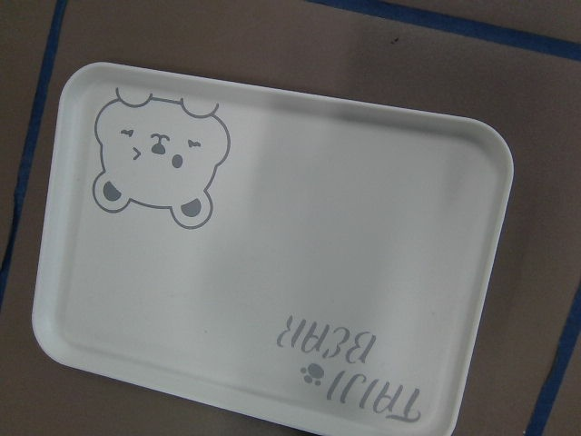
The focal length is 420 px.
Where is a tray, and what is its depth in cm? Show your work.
Position in the image: (273, 254)
Opposite edges: (45, 222), (484, 290)
Apparent size = sqrt((484 - 45)**2 + (290 - 222)**2) = 444 px
Actual size ~ 31.0 cm
Distance = focal length * actual size / apparent size = 420 * 31.0 / 444 = 29.3 cm
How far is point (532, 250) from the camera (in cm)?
26.5
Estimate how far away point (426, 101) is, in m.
0.270
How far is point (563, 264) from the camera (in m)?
0.262
